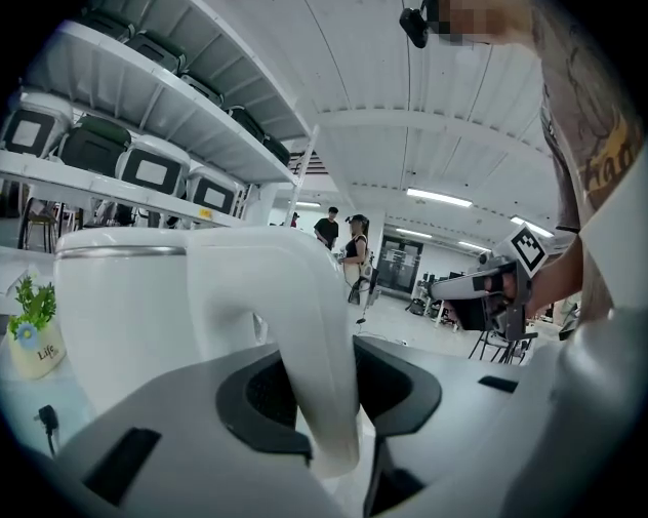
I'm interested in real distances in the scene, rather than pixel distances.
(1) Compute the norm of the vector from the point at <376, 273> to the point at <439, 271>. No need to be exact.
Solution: 2.9 metres.
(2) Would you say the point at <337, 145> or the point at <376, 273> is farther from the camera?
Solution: The point at <376, 273>.
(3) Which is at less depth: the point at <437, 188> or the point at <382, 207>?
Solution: The point at <437, 188>.
